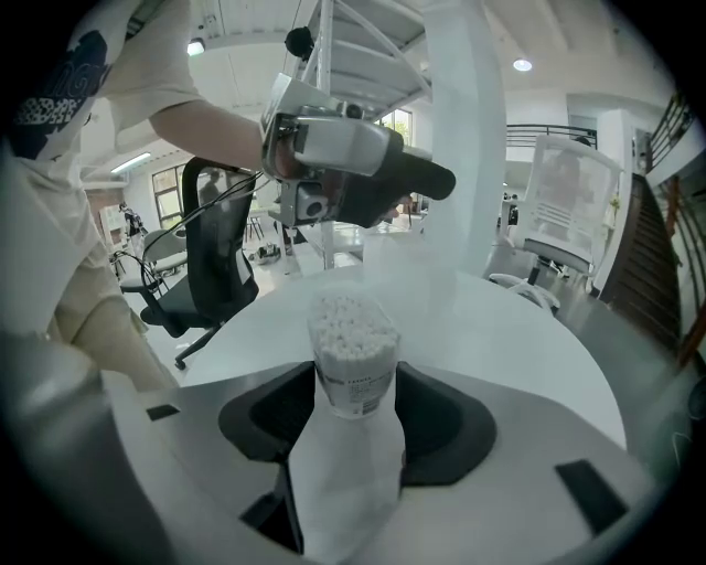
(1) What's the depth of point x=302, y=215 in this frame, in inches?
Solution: 6 in
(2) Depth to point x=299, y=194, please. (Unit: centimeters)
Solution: 15 cm
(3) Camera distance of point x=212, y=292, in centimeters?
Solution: 59 cm
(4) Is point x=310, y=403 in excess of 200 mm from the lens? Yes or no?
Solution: no
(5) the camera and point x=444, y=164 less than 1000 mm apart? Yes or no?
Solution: yes
